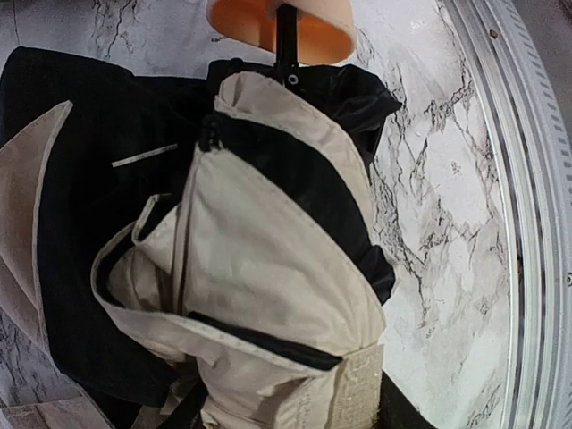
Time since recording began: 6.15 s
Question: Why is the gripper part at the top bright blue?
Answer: It isn't blue; the part at the top is orange.

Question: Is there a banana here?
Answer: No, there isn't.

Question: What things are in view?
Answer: A crumpled beige and black fabric item, an orange gripper part, a marble-patterned surface and a metal rail.

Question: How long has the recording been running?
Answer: The recording has been running for 6.15 s.

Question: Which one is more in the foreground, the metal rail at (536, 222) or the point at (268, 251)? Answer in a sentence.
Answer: Pretty sure it's the point at (268, 251).

